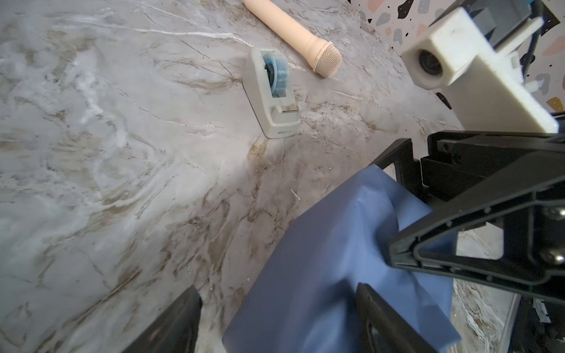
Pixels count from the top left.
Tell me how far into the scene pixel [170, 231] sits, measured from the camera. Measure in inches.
7.9 inches
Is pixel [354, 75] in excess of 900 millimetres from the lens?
no
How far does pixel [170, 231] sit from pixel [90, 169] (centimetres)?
10.0 centimetres
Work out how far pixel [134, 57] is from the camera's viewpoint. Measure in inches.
10.6 inches
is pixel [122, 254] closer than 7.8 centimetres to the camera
no
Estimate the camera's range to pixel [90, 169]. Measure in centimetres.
20.0 centimetres
